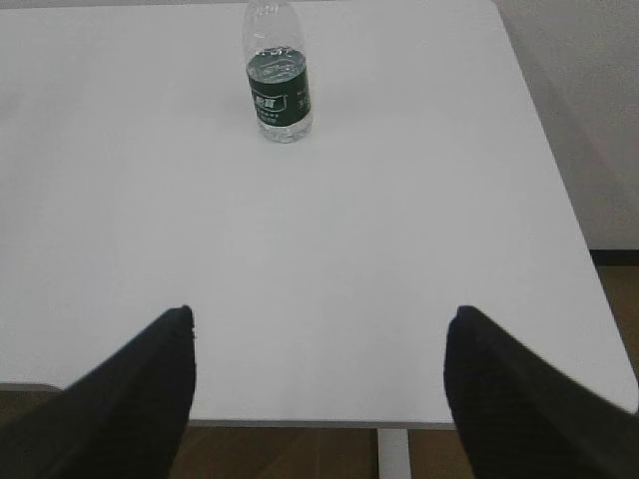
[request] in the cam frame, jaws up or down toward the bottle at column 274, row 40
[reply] up
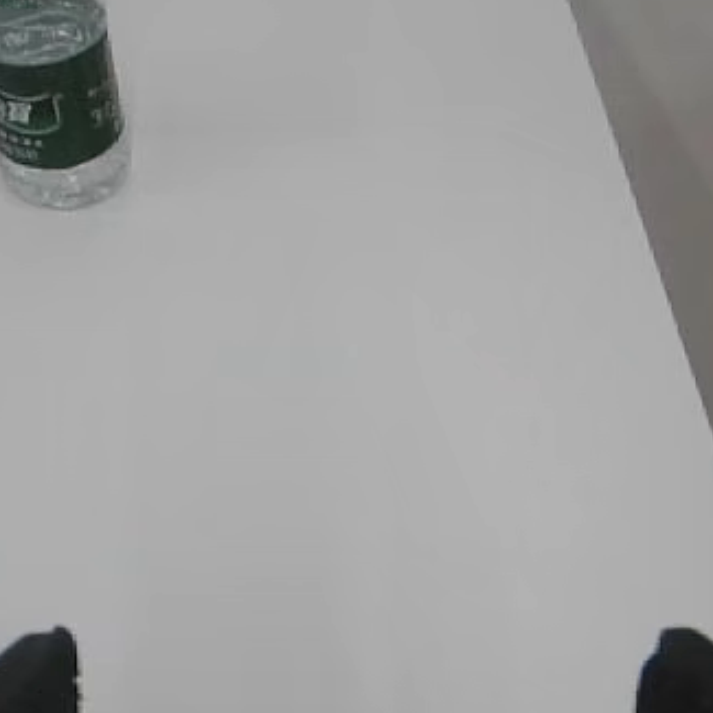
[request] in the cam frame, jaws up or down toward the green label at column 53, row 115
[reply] up
